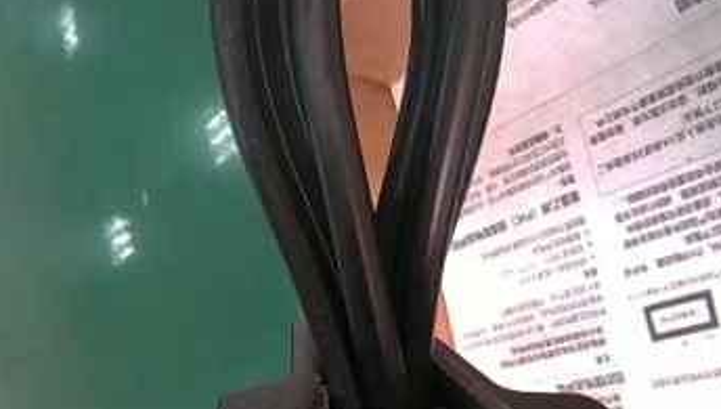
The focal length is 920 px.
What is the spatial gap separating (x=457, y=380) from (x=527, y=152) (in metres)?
0.137

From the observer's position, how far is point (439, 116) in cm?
13.8

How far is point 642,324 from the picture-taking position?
0.794 feet

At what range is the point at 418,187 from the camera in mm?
140

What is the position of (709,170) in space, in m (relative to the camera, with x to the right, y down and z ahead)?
(0.084, -0.007, 0.227)

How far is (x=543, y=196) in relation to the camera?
263mm

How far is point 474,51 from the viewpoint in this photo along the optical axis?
13.7 centimetres

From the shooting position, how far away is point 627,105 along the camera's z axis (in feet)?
0.795

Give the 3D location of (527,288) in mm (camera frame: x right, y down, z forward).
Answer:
(48, 25, 269)

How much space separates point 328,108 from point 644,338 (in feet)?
0.475

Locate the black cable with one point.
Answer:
[378,137]

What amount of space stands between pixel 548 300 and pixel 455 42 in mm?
143

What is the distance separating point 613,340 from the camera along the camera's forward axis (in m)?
0.249

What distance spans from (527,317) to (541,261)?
18mm

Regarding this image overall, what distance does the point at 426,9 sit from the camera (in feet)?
0.458
